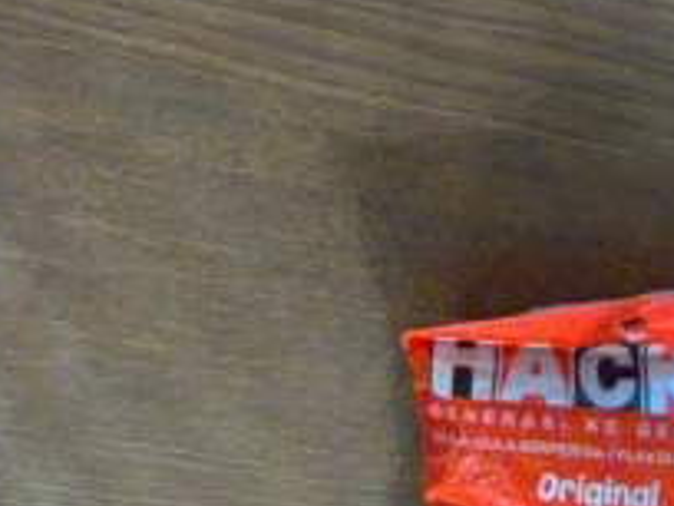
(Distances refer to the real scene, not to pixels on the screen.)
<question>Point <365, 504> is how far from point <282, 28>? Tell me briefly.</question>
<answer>About 13.3 cm apart.</answer>
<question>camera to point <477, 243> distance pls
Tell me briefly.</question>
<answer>About 29.2 cm from the camera.</answer>
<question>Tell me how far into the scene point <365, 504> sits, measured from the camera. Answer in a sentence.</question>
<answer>It's roughly 30.5 cm from the lens.</answer>
